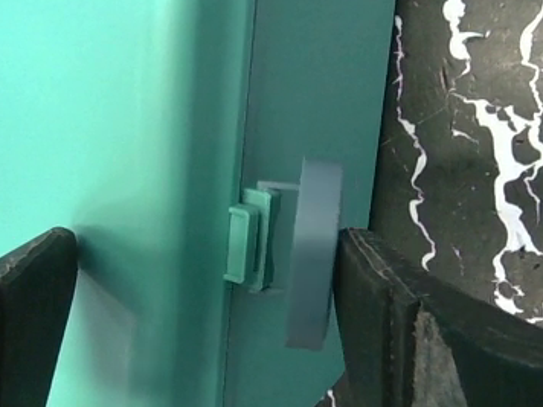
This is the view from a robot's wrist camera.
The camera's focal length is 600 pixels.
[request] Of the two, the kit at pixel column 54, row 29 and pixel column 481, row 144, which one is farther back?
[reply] Pixel column 481, row 144
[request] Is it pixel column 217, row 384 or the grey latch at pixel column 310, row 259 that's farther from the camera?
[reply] Pixel column 217, row 384
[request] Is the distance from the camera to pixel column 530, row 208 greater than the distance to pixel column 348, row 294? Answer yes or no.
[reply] Yes
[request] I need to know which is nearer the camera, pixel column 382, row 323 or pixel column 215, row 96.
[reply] Pixel column 382, row 323
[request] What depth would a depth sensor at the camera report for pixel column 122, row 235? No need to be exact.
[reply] 14 cm
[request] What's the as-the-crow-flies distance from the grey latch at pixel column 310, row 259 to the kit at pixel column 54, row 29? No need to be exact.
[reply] 8 cm
